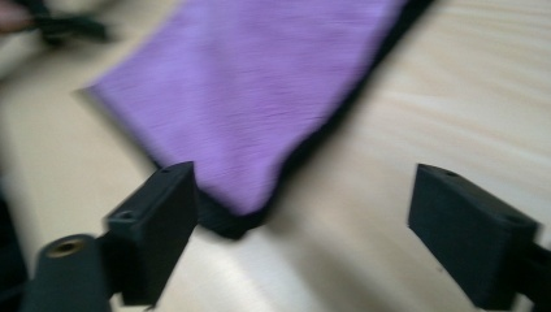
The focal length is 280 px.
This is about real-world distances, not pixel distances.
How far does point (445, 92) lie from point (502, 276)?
0.112 m

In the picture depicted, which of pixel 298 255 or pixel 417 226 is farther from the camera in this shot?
pixel 298 255

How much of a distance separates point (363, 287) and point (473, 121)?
0.310 ft

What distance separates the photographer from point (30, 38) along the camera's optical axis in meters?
0.395

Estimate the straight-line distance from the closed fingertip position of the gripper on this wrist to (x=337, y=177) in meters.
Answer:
0.042

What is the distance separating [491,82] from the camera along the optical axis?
14.1cm

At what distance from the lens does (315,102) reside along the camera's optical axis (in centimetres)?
17.3

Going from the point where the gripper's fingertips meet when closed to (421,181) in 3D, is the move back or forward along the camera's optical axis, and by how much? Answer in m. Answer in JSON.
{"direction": "back", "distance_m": 0.025}

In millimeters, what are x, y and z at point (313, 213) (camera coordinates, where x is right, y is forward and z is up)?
(20, 143, -29)

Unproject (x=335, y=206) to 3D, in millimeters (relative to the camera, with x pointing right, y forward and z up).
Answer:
(30, 141, -25)

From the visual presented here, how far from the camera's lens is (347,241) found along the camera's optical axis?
13.1 cm

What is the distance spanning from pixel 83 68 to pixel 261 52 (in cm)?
21.2

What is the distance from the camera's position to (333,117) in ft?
0.535

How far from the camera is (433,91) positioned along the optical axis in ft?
0.490

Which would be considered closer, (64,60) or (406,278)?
(406,278)

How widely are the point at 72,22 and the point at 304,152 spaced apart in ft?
0.962

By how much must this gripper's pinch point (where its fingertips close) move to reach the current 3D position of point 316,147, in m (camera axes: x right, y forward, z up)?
(0.014, 0.046, 0.011)

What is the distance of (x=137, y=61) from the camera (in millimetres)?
257

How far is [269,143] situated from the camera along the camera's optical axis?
0.171m

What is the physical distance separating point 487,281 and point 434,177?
0.029 m

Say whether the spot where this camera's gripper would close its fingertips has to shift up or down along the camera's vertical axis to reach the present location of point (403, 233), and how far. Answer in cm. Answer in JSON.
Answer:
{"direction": "down", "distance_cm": 2.8}

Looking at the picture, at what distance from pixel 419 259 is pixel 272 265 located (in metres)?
0.066

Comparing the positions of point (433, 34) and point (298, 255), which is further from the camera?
point (433, 34)

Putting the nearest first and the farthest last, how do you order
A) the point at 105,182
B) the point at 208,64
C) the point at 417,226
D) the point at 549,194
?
the point at 417,226 → the point at 549,194 → the point at 105,182 → the point at 208,64

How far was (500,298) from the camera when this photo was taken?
0.062 metres

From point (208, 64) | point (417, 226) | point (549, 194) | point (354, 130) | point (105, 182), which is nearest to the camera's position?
point (417, 226)

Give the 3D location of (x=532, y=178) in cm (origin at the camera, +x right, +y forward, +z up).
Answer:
(10.7, 11.7, -1.0)
